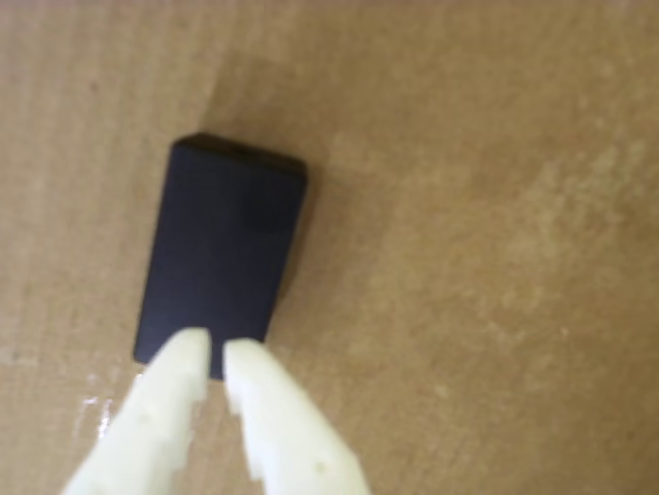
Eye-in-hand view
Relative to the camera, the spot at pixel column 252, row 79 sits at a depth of 5.1 in.
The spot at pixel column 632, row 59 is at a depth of 5.2 in.
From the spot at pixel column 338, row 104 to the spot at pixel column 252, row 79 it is 0.5 in.
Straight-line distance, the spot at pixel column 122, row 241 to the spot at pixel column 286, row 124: 1.3 in.
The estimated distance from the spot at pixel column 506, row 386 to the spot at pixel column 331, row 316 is 1.3 in.
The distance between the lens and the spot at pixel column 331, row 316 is 5.8 in.
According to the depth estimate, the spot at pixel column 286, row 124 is 5.2 in from the camera.
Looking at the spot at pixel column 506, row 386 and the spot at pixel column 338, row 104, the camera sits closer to the spot at pixel column 338, row 104.
